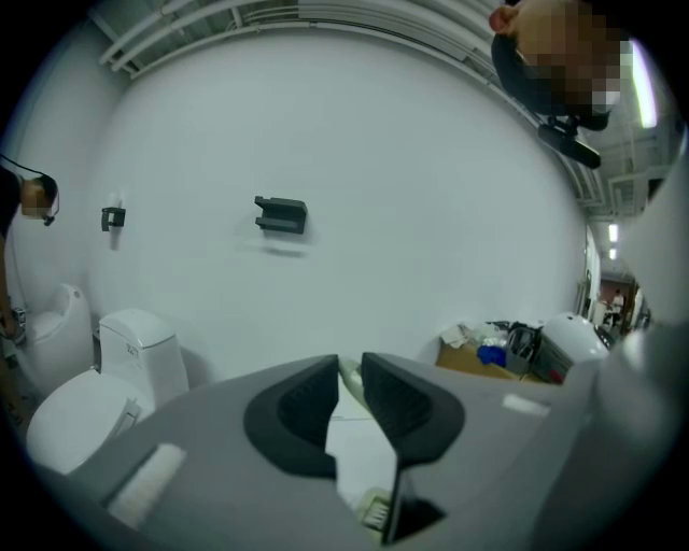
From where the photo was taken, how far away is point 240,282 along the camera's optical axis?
58.3cm

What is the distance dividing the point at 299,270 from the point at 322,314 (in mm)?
197

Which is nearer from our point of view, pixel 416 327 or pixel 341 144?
pixel 341 144

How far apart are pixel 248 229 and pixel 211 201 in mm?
224

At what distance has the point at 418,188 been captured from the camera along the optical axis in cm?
61.8

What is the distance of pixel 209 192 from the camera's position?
51.7 cm

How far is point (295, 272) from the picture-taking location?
60.7 centimetres

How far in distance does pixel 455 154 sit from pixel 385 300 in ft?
2.684

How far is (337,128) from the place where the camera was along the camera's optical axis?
548 mm

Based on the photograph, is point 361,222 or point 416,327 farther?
point 416,327

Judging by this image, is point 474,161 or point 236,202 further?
point 474,161

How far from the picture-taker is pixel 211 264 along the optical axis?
557mm

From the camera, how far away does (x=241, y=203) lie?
0.546 metres

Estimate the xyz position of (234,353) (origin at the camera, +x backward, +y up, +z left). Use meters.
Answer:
(-0.609, -0.360, 0.521)

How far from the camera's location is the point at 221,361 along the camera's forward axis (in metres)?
0.604

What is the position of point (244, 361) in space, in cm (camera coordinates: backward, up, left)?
(-61.8, -39.6, 47.3)

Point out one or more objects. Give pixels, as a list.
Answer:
- handle [351,376]

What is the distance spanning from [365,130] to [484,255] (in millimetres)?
836
